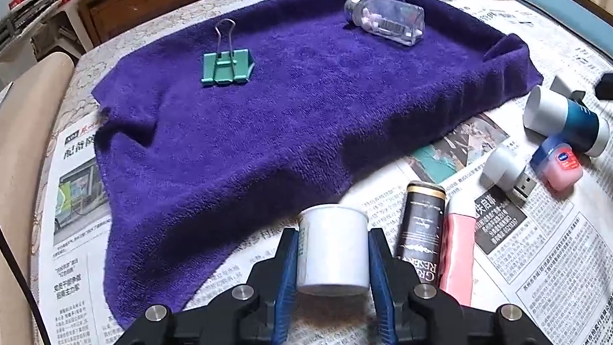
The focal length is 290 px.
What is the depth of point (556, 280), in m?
0.119
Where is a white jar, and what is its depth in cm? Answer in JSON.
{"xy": [332, 251], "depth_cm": 10.0}
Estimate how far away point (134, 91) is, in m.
0.190
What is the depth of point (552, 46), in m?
0.305
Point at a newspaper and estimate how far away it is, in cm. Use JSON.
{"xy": [548, 261], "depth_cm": 12.7}
